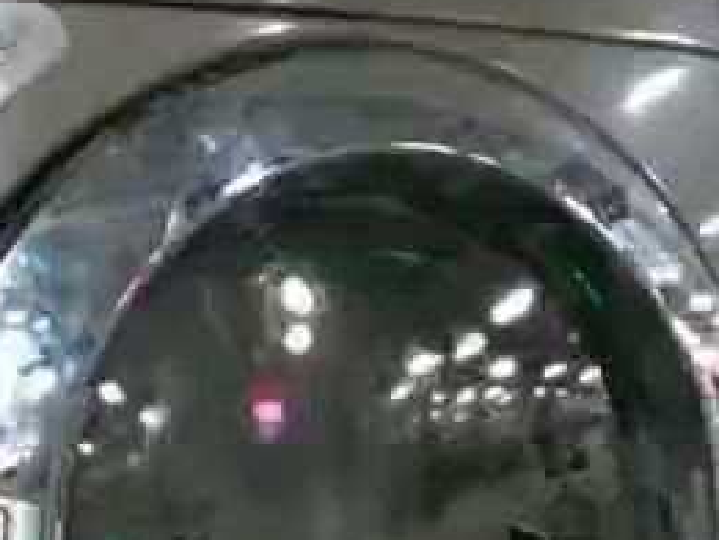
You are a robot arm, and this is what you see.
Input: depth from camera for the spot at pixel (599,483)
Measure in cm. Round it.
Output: 59 cm.
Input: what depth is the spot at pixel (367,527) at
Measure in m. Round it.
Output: 0.54 m.
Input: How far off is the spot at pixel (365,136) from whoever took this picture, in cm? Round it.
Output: 53 cm.
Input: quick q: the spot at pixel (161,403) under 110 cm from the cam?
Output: Yes.
